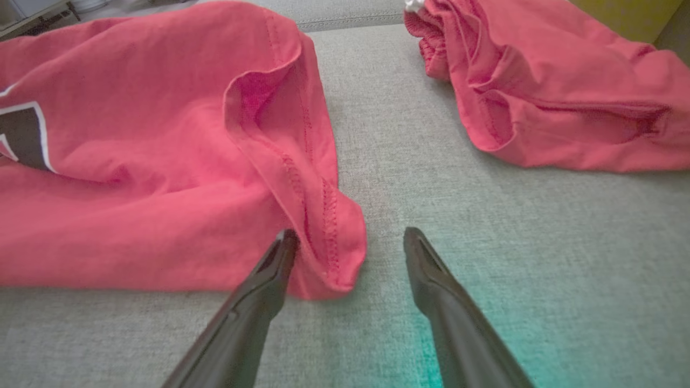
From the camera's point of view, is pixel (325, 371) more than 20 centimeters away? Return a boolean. false
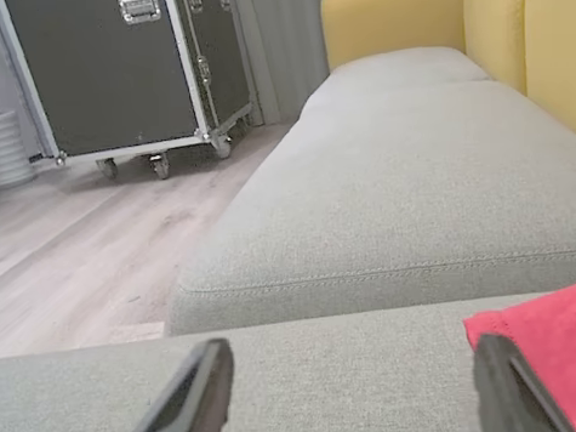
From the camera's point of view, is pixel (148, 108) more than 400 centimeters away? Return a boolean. false
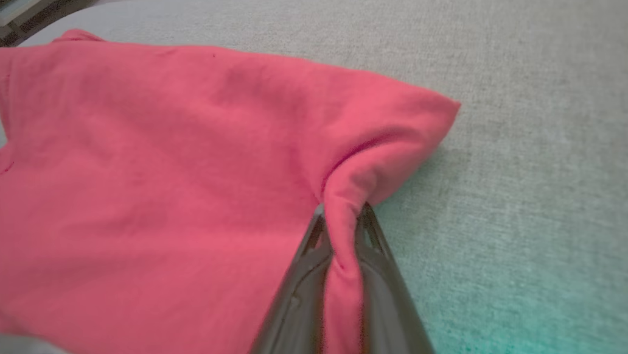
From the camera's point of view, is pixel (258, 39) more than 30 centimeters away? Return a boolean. false
